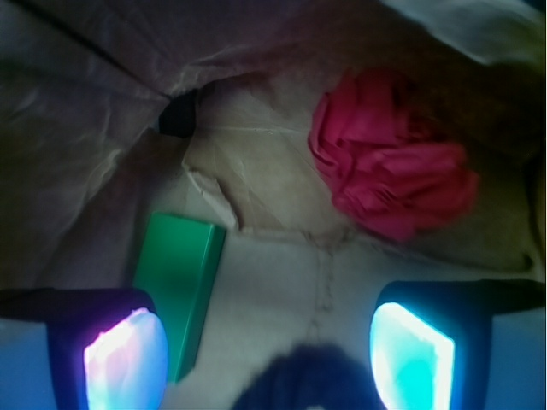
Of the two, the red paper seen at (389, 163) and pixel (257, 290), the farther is pixel (257, 290).
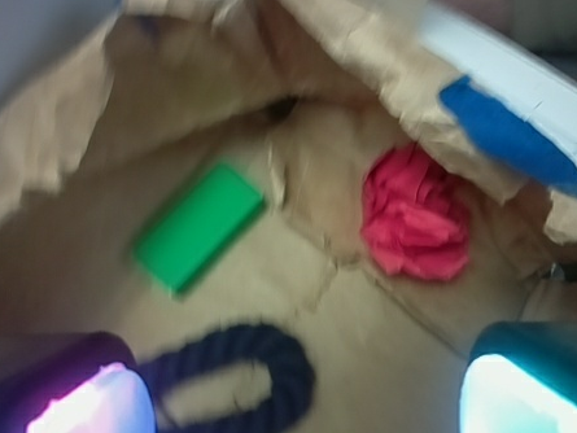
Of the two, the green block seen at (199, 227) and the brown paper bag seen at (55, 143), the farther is the green block.
